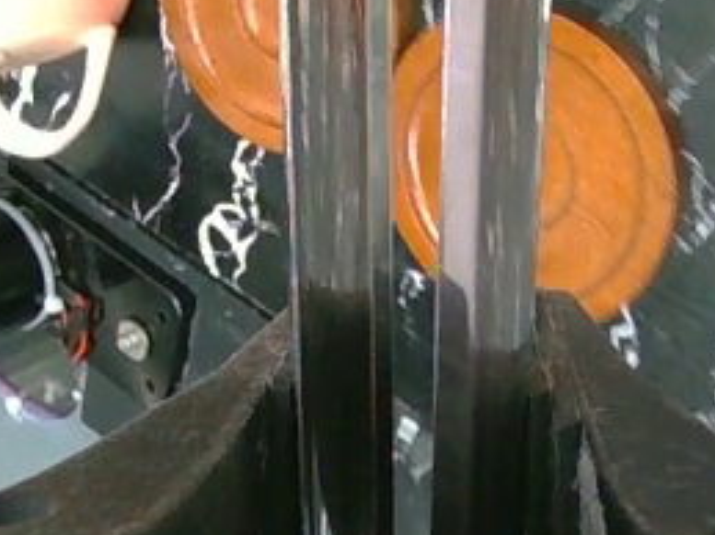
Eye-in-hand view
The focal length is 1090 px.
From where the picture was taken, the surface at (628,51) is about 316 mm away.
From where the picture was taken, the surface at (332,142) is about 102 mm away.
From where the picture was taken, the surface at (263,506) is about 88 mm away.
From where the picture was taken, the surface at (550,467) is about 88 mm away.
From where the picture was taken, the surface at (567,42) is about 319 mm away.
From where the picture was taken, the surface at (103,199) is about 503 mm away.
